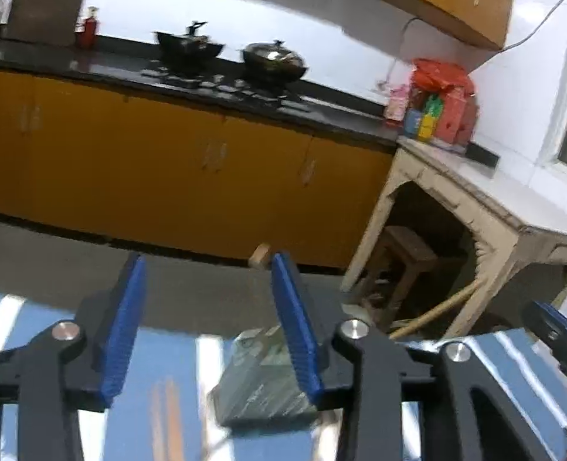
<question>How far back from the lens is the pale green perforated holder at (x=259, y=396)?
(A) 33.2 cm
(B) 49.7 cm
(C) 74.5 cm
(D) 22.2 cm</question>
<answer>A</answer>
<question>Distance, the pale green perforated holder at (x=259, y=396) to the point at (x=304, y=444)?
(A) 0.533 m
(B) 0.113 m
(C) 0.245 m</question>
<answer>B</answer>
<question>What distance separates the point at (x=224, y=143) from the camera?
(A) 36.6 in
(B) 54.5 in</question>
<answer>B</answer>
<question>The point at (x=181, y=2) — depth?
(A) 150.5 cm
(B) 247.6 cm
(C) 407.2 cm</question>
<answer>A</answer>
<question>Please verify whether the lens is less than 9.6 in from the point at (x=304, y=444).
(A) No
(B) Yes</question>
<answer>A</answer>
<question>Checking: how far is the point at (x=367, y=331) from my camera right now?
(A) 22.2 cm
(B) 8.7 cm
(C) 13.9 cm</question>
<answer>B</answer>
